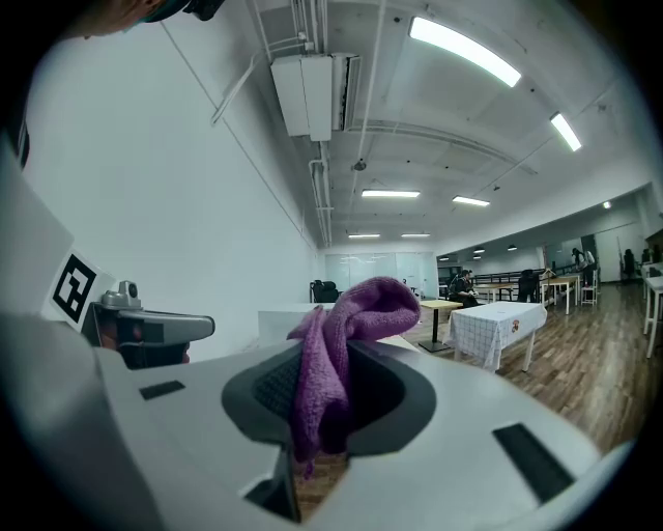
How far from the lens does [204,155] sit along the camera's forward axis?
0.592 metres

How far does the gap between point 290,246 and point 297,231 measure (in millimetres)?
591

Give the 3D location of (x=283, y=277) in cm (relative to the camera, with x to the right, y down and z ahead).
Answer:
(-61.5, 19.2, 198.7)

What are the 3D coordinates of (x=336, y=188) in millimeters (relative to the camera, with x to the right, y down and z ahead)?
(157, -2008, 3966)

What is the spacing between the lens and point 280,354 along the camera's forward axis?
7.5 centimetres

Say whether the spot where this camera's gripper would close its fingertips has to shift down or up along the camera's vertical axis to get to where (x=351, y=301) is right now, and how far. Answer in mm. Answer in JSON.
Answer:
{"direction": "up", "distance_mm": 26}

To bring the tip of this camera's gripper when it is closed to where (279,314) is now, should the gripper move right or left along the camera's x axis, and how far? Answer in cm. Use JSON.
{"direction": "left", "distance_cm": 24.7}

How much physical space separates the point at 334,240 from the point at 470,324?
5.040 metres

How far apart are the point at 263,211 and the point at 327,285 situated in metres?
1.915

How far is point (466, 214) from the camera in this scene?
409.3 cm

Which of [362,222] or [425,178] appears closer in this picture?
[425,178]

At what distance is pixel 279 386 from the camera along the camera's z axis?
6.1 cm

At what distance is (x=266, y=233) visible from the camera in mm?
1509

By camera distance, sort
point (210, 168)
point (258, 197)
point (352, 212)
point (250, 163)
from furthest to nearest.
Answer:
point (352, 212), point (258, 197), point (250, 163), point (210, 168)

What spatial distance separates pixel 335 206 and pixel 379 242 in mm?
2154

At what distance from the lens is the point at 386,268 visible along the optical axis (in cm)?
576.4

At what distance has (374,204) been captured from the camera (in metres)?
4.841

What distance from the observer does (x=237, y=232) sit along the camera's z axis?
3.252 ft

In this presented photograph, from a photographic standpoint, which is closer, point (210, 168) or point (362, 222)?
point (210, 168)

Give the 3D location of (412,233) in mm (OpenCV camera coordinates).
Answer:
(3195, -1120, 5586)

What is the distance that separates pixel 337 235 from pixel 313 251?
1.476 m

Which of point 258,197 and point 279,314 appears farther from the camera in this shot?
point 258,197

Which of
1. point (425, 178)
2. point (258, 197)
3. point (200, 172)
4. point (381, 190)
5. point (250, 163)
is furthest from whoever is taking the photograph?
point (425, 178)

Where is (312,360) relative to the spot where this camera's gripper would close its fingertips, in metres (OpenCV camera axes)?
(-0.003, 0.002, -0.027)

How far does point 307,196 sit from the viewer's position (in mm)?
3719

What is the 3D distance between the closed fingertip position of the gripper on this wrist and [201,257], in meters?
0.834

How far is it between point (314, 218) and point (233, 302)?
4.094 metres
